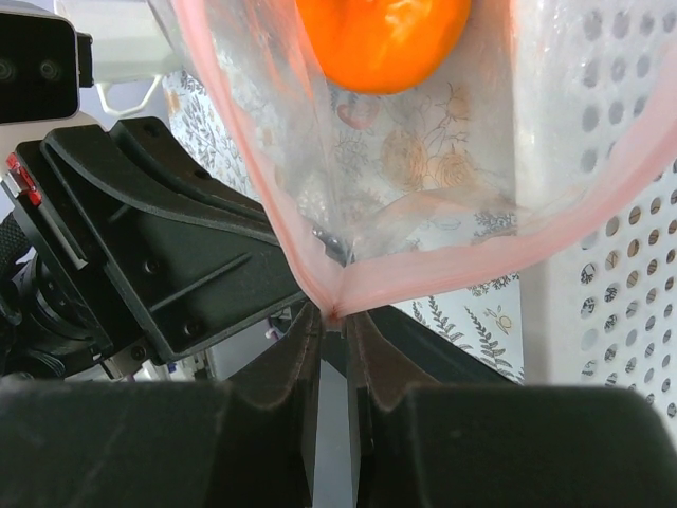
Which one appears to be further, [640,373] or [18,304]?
[18,304]

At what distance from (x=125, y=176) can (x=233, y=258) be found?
0.170ft

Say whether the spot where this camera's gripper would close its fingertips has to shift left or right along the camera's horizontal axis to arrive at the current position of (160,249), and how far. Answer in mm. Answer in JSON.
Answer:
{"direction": "left", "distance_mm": 69}

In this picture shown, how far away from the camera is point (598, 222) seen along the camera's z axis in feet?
0.407

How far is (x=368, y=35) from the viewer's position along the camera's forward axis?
0.167 meters

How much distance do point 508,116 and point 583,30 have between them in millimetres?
99

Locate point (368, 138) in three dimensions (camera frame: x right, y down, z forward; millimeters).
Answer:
(20, -83, 285)

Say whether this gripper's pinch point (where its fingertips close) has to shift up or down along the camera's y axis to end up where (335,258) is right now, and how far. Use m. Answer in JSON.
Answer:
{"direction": "up", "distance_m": 0.019}

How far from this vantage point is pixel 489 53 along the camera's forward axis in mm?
199

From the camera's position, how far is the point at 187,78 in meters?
0.502

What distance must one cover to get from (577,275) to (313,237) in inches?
3.35

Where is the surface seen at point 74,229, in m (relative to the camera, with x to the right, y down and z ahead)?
(-0.099, -0.011, 0.154)

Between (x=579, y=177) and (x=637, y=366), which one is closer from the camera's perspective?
(x=579, y=177)

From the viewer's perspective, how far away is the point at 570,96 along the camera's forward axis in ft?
0.356

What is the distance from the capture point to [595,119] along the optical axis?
0.115 m

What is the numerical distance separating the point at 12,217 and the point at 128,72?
356mm

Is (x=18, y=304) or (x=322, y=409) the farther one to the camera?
(x=322, y=409)

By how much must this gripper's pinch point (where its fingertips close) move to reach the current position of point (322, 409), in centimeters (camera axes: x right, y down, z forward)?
(-1.9, 16.1, 34.9)

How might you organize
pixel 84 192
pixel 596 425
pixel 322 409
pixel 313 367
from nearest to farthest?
1. pixel 596 425
2. pixel 313 367
3. pixel 84 192
4. pixel 322 409

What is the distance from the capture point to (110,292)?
0.168 meters

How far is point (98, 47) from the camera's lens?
16.24 inches

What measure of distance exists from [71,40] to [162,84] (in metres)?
0.458

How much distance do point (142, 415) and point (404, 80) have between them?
0.176 metres

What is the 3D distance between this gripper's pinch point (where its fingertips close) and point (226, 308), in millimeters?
45

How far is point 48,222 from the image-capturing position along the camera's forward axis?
15.7 centimetres

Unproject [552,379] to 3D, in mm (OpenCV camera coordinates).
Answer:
(67, 38, 130)

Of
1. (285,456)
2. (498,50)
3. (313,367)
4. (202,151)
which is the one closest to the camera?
(285,456)
